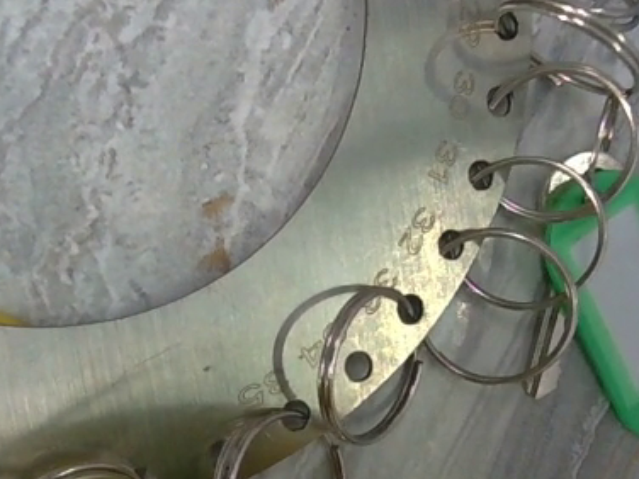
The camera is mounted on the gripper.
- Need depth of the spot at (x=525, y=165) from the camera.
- About 10.8 cm.
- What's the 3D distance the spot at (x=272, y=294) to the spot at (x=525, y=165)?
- About 4.5 cm.
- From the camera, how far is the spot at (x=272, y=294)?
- About 9.5 cm.
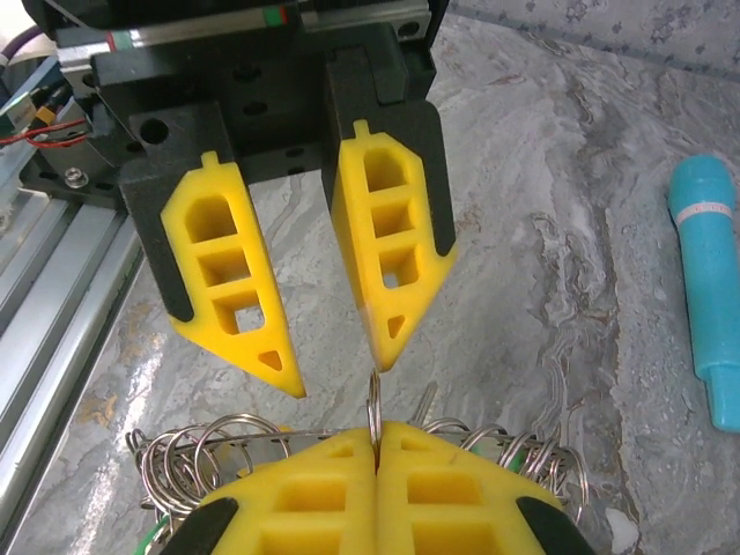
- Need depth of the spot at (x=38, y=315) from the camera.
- About 24.7 cm.
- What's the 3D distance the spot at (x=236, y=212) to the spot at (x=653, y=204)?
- About 40.9 cm.
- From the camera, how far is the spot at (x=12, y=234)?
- About 27.0 cm.
